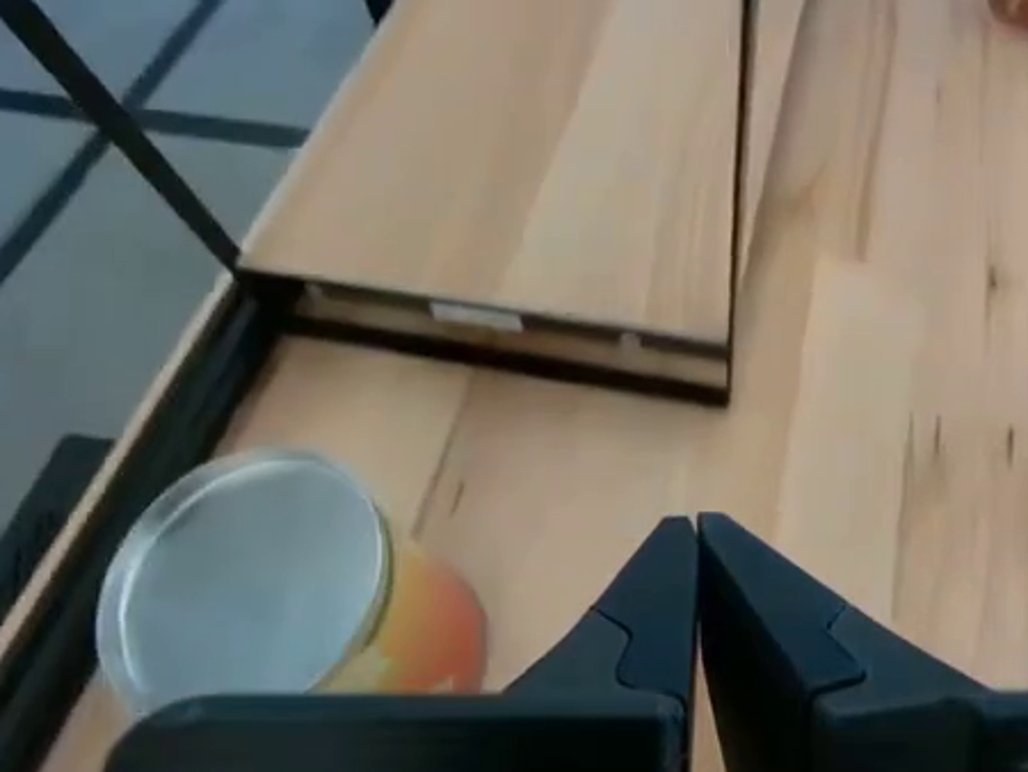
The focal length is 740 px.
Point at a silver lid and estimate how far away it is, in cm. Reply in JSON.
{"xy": [243, 594], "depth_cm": 18.0}
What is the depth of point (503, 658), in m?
0.26
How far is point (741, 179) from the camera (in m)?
0.28
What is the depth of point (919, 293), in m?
0.31
